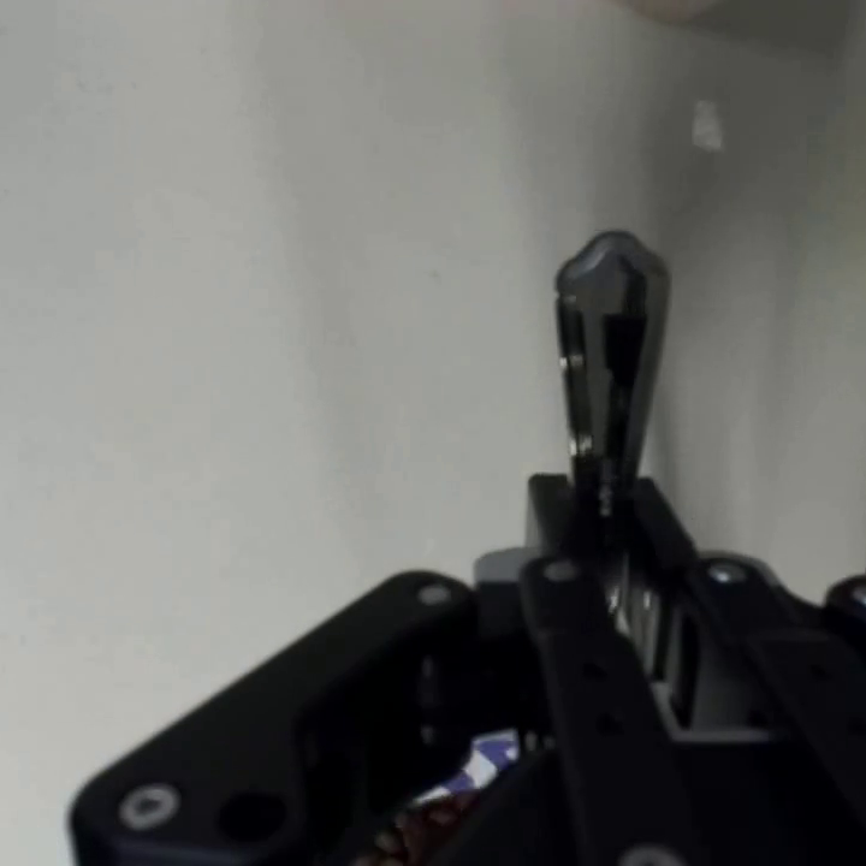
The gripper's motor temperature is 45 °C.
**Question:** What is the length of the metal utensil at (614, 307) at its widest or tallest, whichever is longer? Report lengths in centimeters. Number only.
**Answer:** 5.0

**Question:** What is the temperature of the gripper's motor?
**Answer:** The gripper's motor is at 45 °C.

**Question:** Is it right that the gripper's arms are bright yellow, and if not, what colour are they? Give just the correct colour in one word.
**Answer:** Black

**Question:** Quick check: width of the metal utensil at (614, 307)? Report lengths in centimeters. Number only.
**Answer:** 1.6

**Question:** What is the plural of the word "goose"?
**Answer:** The plural of "goose" is "geese".

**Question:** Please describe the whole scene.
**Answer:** A dark mechanical gripper reaches in from the bottom of the view, with a shiny, tapered object between its jaws. Behind it is a plain, pale surface with soft shadows and a small bright patch near the upper right. Near the bottom edge, something with blue and white markings and some reddish-brown pieces shows through a gap in the gripper.

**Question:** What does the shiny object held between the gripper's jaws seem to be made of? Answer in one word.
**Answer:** Metal

